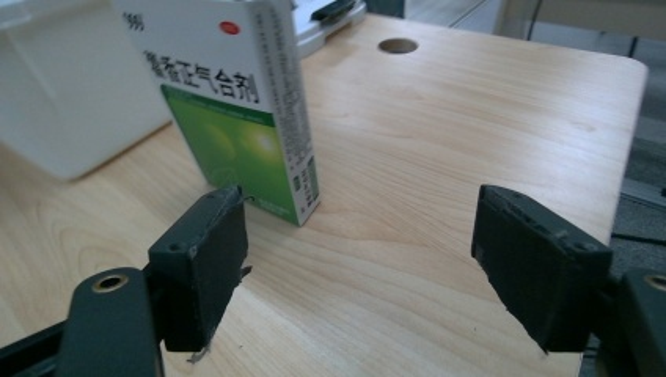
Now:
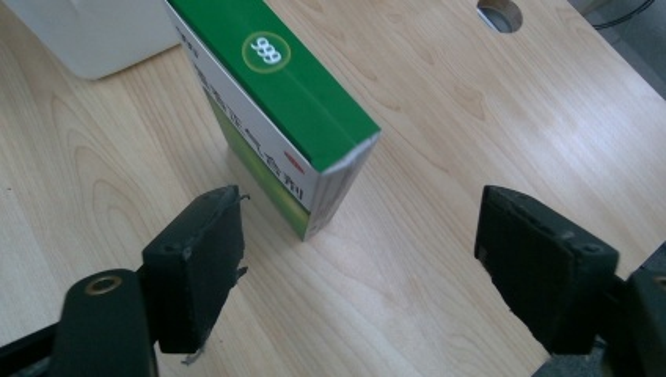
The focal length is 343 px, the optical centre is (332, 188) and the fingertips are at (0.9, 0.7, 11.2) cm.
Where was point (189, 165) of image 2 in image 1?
[171, 208]
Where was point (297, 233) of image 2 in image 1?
[292, 222]
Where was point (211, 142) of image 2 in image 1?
[188, 186]
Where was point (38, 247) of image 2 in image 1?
[19, 326]
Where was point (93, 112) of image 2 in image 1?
[76, 201]
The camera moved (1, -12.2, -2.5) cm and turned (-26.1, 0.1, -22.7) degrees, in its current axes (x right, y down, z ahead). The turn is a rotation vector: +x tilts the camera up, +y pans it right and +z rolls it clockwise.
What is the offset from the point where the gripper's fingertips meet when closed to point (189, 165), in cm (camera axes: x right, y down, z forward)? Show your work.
In image 1: (171, 208)
Lens distortion: small
With the camera's turn undone = (171, 208) rotated by (26.1, -0.1, 22.7) degrees = (188, -28)
Disparity in y = -28 - 165 = -193 px
Pixels from centre = -28 - 188 = -216 px
Depth = (focal length × move down - pixels from centre × move ahead) / disparity = (343 × (-12.2) - (-216) × (-2.5)) / (-193) = (-4184.6 - 540) / (-193) = -4724.6 / (-193) = 24.5 cm
Right of the camera = (x - centre x) × depth / focal length = (189 - 332) × 24.5 / 343 = -10.2 cm
Down from the camera = (y - centre y) × depth / focal length = (165 - 188) × 24.5 / 343 = -1.6 cm
From the fingertips = (right, down, depth) - fingertips = (-10.2, -1.6, 24.5) - (0.9, 0.7, 11.2) = (-11.1, -2.3, 13.3) cm
If I closed now, would that point be between the fingertips? no
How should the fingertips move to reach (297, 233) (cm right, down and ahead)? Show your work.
In image 1: (292, 222)
Lens distortion: small
With the camera's turn undone = (292, 222) rotated by (26.1, -0.1, 22.7) degrees = (310, 44)
Disparity in y = 44 - 233 = -189 px
Pixels from centre = 44 - 188 = -144 px
Depth = (focal length × move down - pixels from centre × move ahead) / disparity = (343 × (-12.2) - (-144) × (-2.5)) / (-189) = (-4184.6 - 360) / (-189) = -4544.6 / (-189) = 24.0 cm
Right of the camera = (x - centre x) × depth / focal length = (297 - 332) × 24.0 / 343 = -2.4 cm
Down from the camera = (y - centre y) × depth / focal length = (233 - 188) × 24.0 / 343 = 3.1 cm
From the fingertips = (right, down, depth) - fingertips = (-2.4, 3.1, 24.0) - (0.9, 0.7, 11.2) = (-3.3, 2.4, 12.8) cm
If I closed now, would that point be between the fingertips? no
